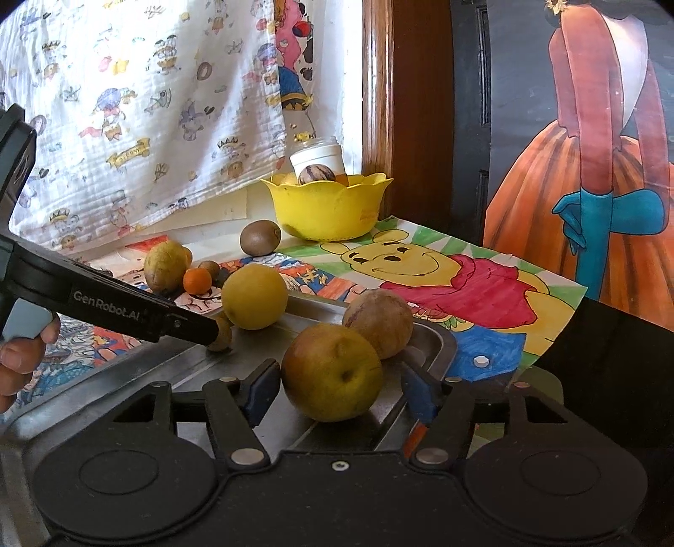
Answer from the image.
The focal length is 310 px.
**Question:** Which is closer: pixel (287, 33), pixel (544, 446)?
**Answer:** pixel (544, 446)

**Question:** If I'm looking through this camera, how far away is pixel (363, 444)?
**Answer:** about 14.6 centimeters

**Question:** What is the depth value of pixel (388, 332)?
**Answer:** about 19.7 centimeters

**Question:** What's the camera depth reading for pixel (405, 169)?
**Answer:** about 58.4 centimeters

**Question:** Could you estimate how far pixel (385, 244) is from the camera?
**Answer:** about 49.3 centimeters

